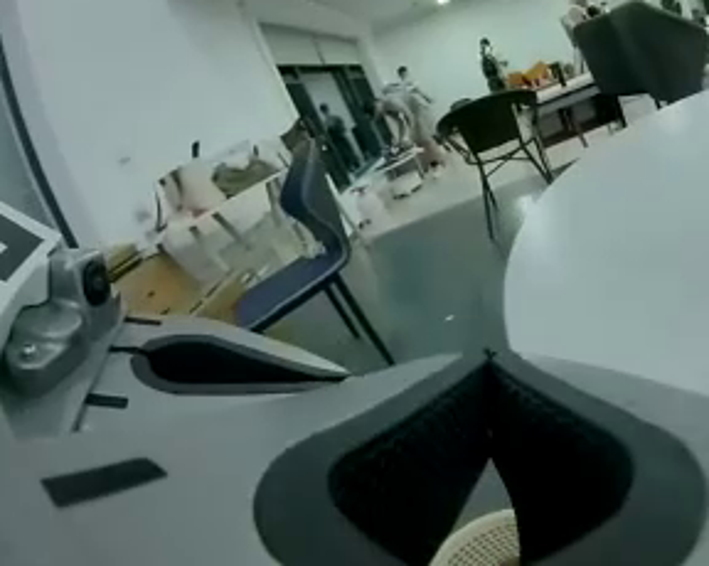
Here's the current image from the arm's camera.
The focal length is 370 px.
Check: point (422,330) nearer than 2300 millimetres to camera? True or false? True
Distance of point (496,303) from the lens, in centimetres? Approx. 137.7 centimetres
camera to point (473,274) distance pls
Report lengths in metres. Approx. 1.655 metres
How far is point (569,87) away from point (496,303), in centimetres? Approx. 156.2 centimetres
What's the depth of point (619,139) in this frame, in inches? Approx. 10.9 inches
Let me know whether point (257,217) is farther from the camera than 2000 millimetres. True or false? True
